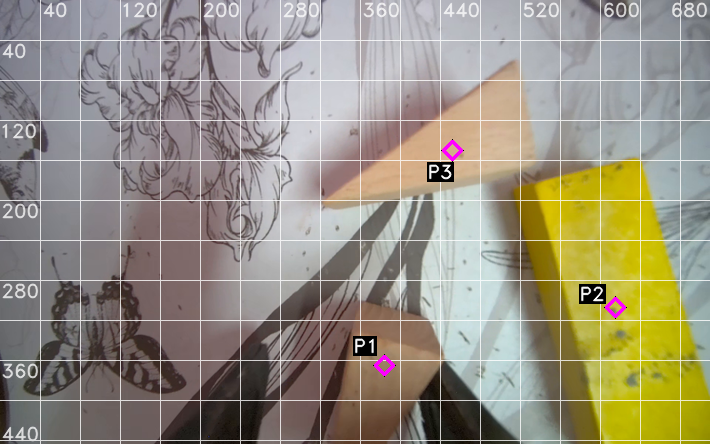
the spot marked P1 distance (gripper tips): 2.9 cm
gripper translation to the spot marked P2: right: 8.2 cm, then up: 3.2 cm, then back: 0.7 cm
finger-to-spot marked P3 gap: 7.9 cm
